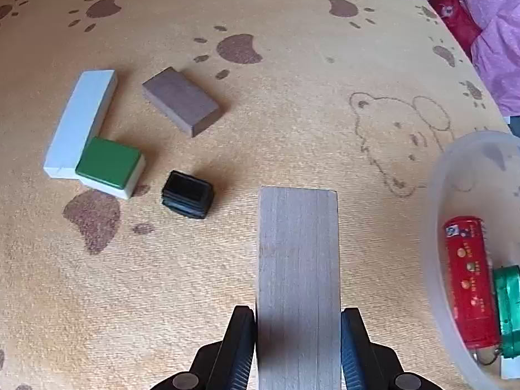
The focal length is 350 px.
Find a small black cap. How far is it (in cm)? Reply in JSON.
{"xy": [187, 195], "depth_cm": 19.1}
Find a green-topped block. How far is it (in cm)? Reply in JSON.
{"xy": [110, 167], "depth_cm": 19.0}
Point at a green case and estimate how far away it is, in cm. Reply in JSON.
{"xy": [511, 311], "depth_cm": 18.9}
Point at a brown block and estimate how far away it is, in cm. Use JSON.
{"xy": [182, 108], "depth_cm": 21.9}
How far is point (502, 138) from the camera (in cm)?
24.7
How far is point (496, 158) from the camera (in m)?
0.283
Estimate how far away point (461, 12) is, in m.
1.072
